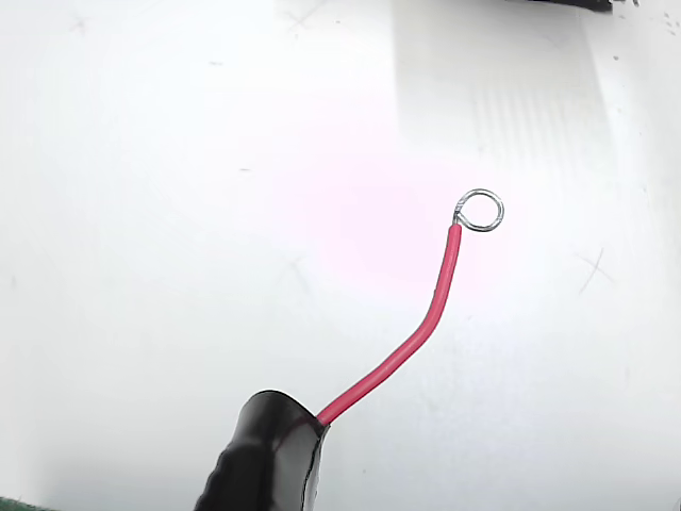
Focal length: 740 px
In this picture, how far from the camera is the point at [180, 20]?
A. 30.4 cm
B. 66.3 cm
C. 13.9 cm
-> A.
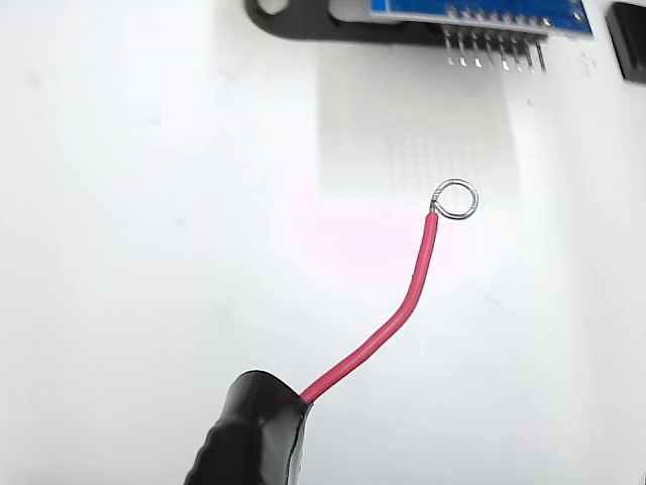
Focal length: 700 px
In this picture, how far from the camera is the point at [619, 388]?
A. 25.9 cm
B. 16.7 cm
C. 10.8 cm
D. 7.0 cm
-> A.
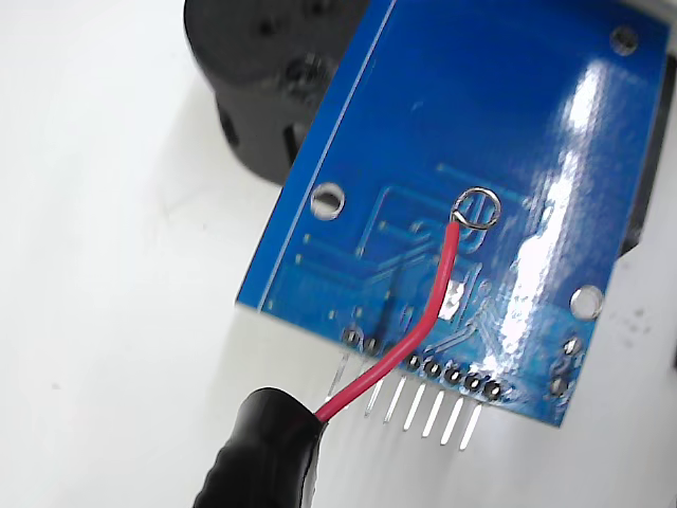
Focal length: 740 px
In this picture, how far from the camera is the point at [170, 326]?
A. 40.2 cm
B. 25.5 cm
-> B.
